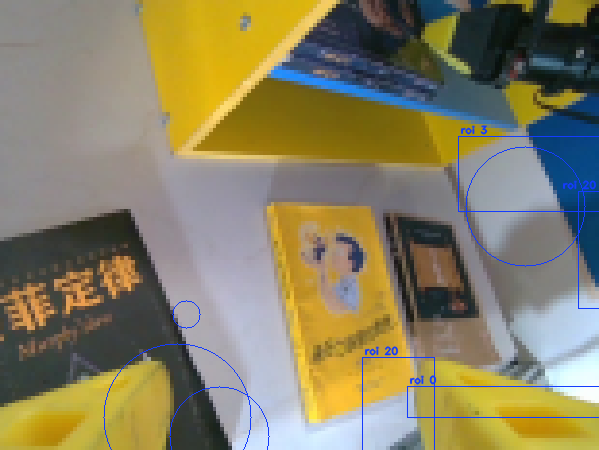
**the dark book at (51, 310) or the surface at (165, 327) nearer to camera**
In the comparison between the dark book at (51, 310) and the surface at (165, 327), the closer to the camera is the dark book at (51, 310).

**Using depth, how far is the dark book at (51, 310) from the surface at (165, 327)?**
The real-world distance between the dark book at (51, 310) and the surface at (165, 327) is approximately 3.0 in.

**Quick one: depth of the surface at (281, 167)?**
The z-distance from the camera to the surface at (281, 167) is 18.7 in.

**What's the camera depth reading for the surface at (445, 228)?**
From the lens, the surface at (445, 228) is about 25.2 in away.

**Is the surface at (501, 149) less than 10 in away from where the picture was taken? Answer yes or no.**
no

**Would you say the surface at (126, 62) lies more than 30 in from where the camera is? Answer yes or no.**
no

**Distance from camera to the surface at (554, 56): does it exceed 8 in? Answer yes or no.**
yes

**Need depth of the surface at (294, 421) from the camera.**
The camera sees the surface at (294, 421) at a depth of 14.7 in.

